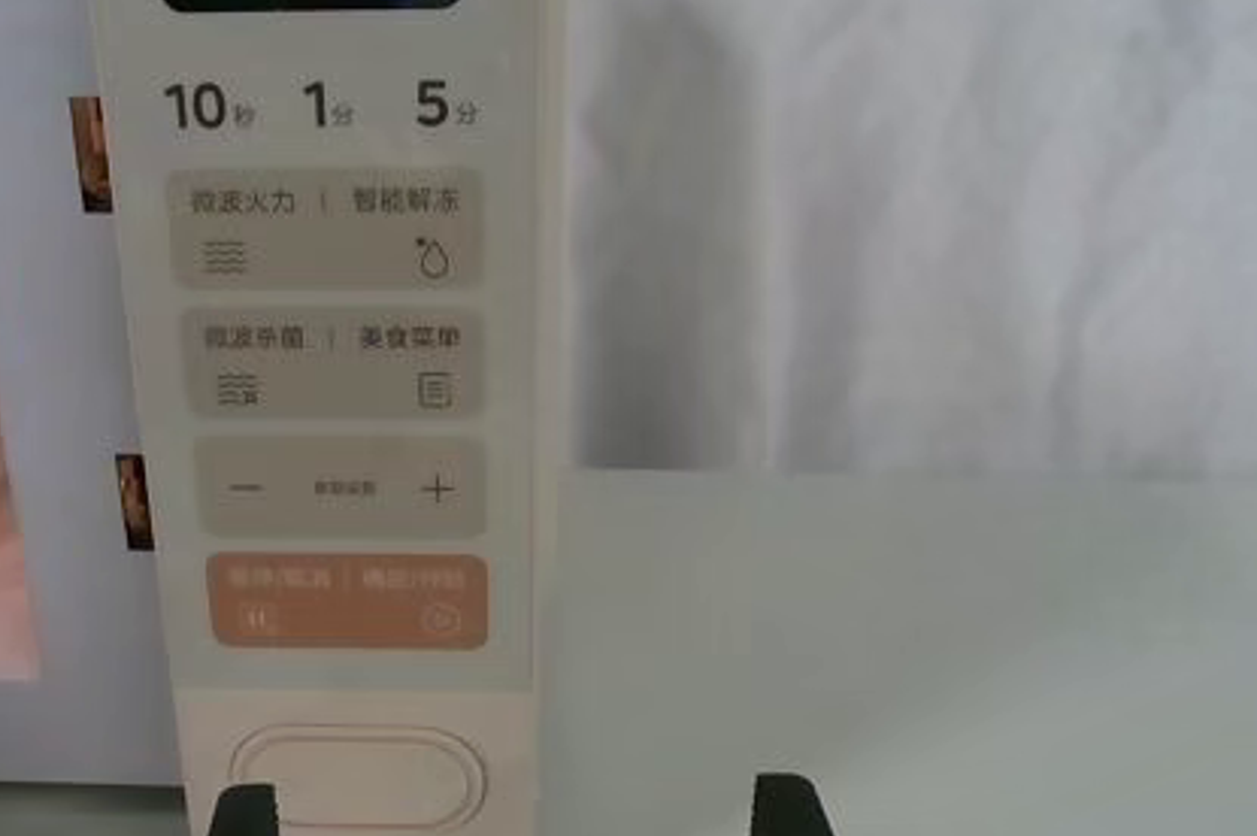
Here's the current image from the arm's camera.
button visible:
YES
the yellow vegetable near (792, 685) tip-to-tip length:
not in this picture
